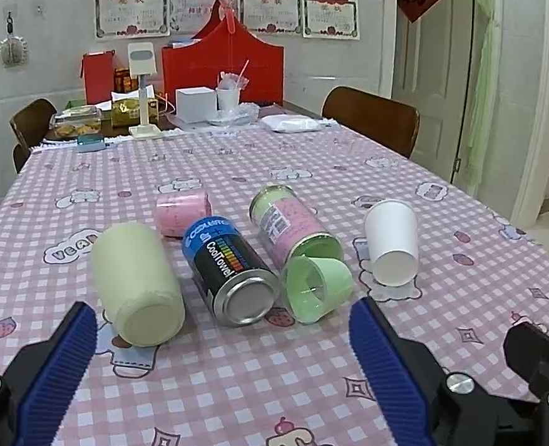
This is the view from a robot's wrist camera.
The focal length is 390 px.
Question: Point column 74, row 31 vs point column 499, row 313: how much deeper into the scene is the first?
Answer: 726 millimetres

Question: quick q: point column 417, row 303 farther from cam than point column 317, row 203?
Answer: nope

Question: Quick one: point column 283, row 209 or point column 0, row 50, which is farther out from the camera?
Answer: point column 0, row 50

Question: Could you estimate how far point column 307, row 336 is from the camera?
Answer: 350 millimetres

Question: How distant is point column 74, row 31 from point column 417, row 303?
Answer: 1342 millimetres

